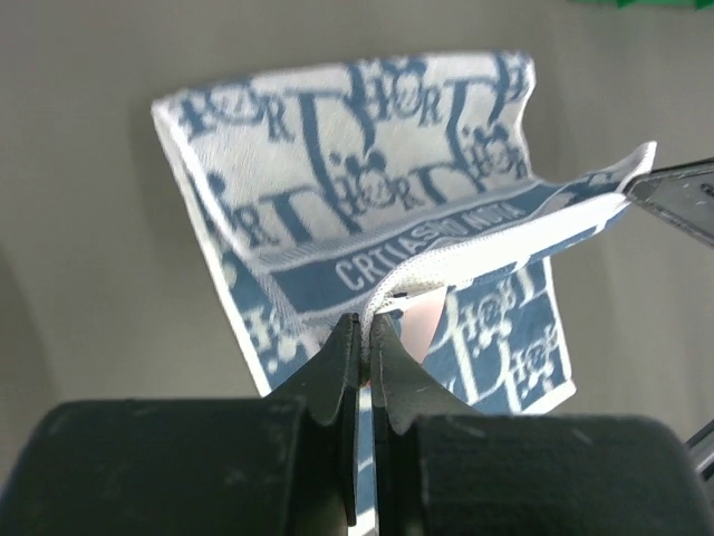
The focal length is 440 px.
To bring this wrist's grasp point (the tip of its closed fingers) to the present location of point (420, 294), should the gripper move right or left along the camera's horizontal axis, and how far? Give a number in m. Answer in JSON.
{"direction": "right", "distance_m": 0.020}

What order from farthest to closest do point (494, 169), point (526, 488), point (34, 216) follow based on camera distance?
point (494, 169) > point (34, 216) > point (526, 488)

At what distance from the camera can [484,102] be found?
0.31 m

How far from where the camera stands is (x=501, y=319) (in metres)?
0.34

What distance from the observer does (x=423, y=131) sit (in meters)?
0.29

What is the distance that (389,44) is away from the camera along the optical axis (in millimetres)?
284

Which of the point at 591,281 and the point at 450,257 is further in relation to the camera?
the point at 591,281

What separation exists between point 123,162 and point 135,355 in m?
0.10

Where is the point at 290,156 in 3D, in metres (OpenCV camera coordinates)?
(-0.042, -0.066, 0.256)

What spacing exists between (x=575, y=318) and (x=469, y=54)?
0.24m

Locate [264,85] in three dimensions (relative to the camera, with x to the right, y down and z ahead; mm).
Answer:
(-56, -104, 247)

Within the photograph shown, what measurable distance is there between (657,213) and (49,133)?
321 millimetres

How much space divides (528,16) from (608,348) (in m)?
0.30

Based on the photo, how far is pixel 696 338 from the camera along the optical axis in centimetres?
48.4

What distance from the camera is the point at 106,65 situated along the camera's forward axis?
213 mm

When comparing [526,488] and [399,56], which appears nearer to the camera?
[526,488]

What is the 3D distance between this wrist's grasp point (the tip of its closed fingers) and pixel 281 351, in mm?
127

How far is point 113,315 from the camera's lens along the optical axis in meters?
0.22

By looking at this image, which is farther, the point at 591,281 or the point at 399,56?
the point at 591,281

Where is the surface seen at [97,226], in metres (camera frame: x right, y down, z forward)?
(-0.132, -0.021, 0.215)

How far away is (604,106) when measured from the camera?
38.7 cm

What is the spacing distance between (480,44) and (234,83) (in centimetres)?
18.7

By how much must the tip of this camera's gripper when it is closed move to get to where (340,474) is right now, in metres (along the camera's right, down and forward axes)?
(-0.004, 0.006, -0.096)

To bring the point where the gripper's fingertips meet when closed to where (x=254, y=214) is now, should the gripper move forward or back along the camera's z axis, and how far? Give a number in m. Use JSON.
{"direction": "forward", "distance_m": 0.100}

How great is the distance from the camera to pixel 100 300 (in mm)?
218

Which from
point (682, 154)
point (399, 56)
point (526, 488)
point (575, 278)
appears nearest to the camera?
point (526, 488)

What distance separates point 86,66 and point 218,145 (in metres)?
0.07
